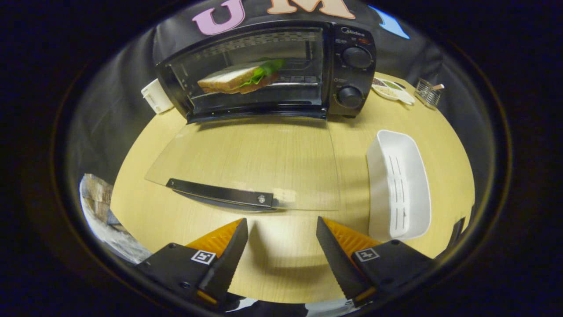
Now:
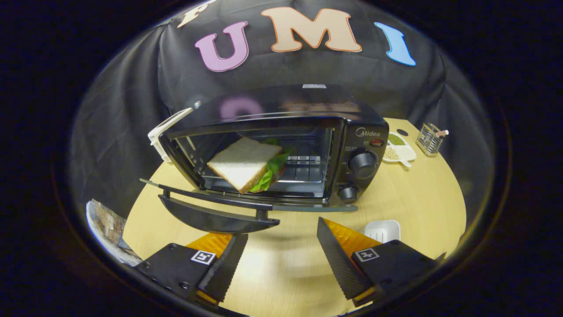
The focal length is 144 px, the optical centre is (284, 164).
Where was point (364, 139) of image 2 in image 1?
[351, 36]
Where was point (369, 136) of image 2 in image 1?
[355, 35]
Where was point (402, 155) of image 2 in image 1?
[400, 96]
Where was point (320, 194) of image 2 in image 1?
[318, 102]
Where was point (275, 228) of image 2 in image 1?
[267, 144]
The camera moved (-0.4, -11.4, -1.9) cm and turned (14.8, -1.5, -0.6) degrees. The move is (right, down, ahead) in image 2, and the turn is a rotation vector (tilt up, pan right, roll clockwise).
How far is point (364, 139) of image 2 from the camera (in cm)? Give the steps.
Match in image 1: (351, 36)
Lens distortion: too large to triangulate
Depth: about 13.5 cm
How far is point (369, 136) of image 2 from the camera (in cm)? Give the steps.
Match in image 1: (355, 35)
Lens distortion: too large to triangulate
Depth: about 13.2 cm
